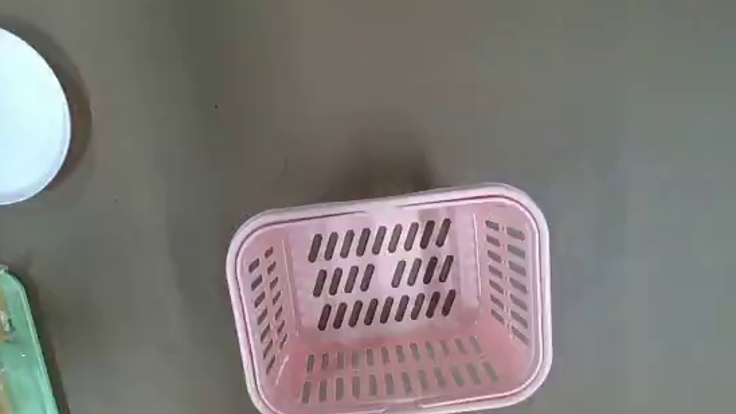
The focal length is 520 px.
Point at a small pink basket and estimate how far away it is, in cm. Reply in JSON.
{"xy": [384, 309], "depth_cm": 61.2}
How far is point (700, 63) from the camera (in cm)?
54.4
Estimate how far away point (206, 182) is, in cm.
57.8
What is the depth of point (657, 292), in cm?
60.1
